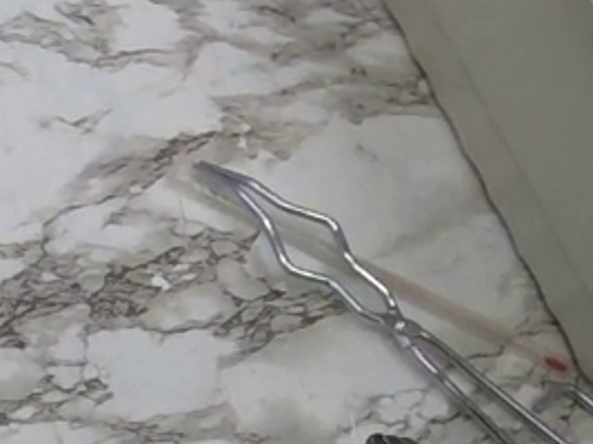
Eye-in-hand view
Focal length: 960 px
### If I drew a straight line from pixel (392, 378) to the beige tub located at (571, 172), how long would it be? Tell me briefly.
114 mm

### Depth-wise, pixel (534, 212) or pixel (112, 365): which comes first? Tell me briefly.
Looks like pixel (112, 365).

### If I'm looking through this camera, how far away is pixel (356, 385)? Tell me briefly.
Estimated at 427 mm.

### how far apart pixel (305, 240) and pixel (534, 212)
Answer in a sentence.
That's roughly 104 mm.

### please estimate depth for pixel (418, 278)
Tell me briefly.
464 mm or so.

### From where this photo was taken, how far away is the beige tub located at (571, 172)? Tell me briefly.
Maybe 427 mm.

### Let me know the depth of pixel (305, 240). Answer in a sentence.
That's 450 mm.

### How far does pixel (392, 378) lie from the point of view of this shot? Tell me briefly.
About 434 mm from the camera.

